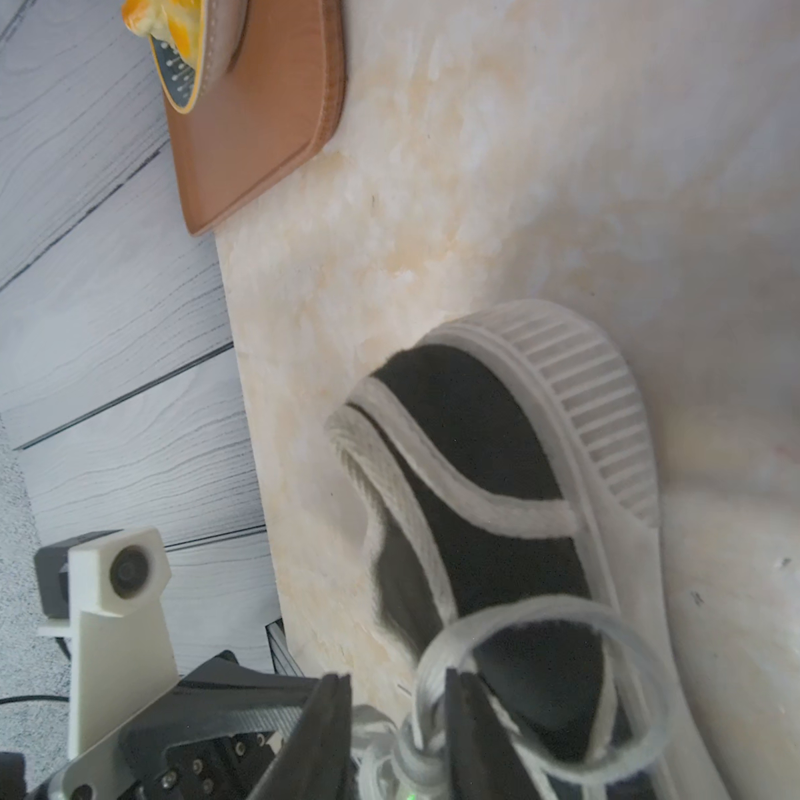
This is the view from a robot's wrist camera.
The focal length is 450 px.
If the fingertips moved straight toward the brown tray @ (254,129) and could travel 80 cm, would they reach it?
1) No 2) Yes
2

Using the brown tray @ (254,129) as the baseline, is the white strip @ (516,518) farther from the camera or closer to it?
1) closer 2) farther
1

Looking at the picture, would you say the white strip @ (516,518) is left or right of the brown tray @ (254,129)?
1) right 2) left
1

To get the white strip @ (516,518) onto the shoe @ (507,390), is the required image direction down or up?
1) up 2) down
1

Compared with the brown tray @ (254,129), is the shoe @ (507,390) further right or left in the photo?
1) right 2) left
1

